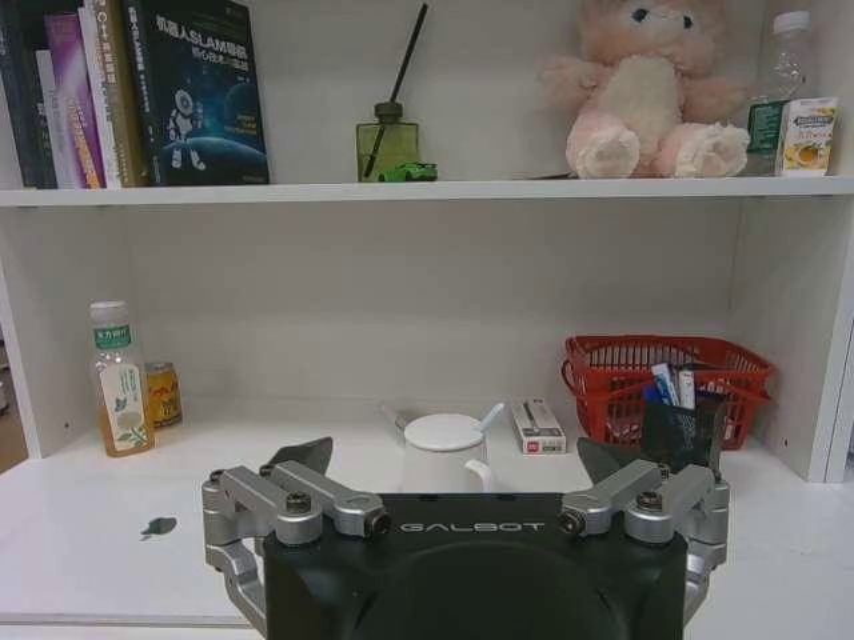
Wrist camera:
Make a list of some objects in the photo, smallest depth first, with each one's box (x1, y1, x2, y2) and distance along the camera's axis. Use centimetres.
- white ceramic mug: [402, 415, 495, 493]; 50.6 cm
- small white box: [777, 97, 839, 177]; 55.3 cm
- black pouch: [640, 392, 727, 477]; 56.8 cm
- clear plastic bottle: [745, 11, 817, 176]; 58.4 cm
- green toy car: [379, 163, 438, 183]; 59.6 cm
- book: [77, 3, 121, 189]; 60.9 cm
- book: [85, 0, 148, 188]; 61.7 cm
- book: [44, 12, 105, 189]; 62.6 cm
- pink teddy bear: [544, 0, 750, 179]; 63.0 cm
- red plastic basket: [563, 336, 775, 451]; 65.6 cm
- book: [36, 49, 73, 189]; 66.3 cm
- book: [125, 0, 270, 185]; 67.5 cm
- plastic tea bottle: [91, 301, 155, 457]; 67.5 cm
- small white box: [510, 399, 567, 456]; 70.3 cm
- green glass diffuser bottle: [356, 101, 420, 183]; 75.4 cm
- yellow beverage can: [145, 363, 183, 428]; 76.9 cm

